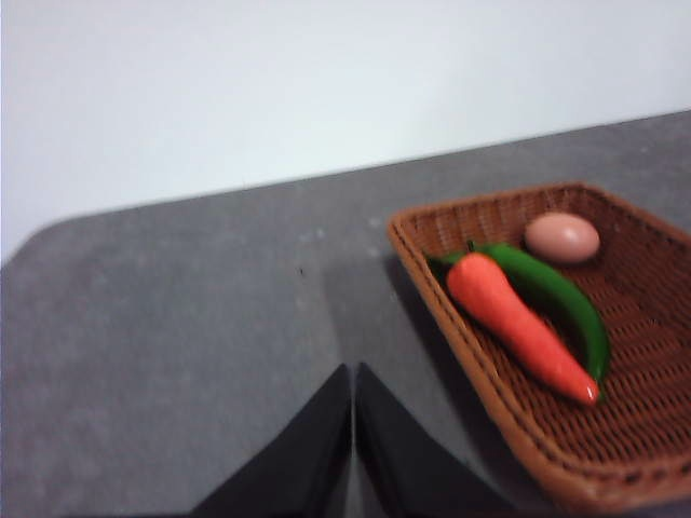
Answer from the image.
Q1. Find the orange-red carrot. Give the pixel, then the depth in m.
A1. (518, 324), 0.318 meters

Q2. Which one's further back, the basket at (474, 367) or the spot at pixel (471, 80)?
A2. The spot at pixel (471, 80).

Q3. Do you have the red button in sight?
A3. No.

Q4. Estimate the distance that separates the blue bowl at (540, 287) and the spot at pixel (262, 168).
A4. I can't spot any blue bowl.

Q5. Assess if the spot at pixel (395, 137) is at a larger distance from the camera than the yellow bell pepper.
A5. This image doesn't seem to have a yellow bell pepper in it.

